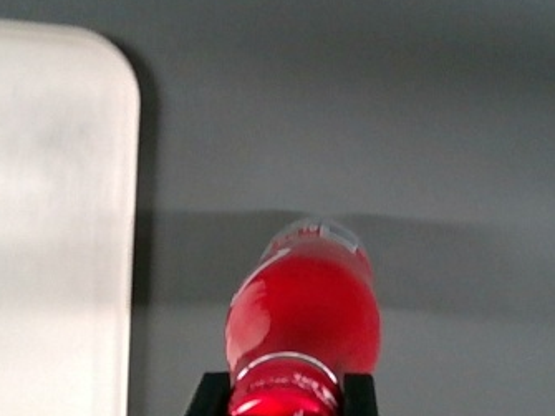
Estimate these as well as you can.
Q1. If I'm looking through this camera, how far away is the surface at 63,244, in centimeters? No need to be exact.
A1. Estimated at 35 centimetres.

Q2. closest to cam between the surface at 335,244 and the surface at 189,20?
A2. Should be the surface at 335,244.

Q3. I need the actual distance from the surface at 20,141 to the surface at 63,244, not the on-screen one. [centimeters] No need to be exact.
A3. It's about 6 centimetres.

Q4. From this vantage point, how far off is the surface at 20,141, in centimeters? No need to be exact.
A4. Close to 34 centimetres.

